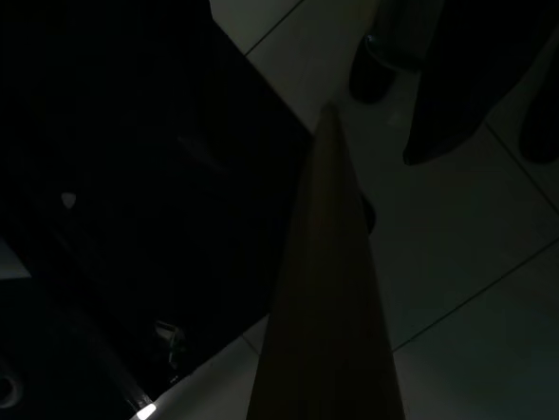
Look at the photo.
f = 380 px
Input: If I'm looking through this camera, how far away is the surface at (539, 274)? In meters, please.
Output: 0.633
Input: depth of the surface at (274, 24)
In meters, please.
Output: 0.623
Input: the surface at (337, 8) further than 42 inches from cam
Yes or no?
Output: No.
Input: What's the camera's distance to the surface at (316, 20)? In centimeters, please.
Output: 61.2
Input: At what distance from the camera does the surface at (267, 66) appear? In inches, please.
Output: 25.0
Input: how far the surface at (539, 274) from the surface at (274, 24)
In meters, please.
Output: 0.611
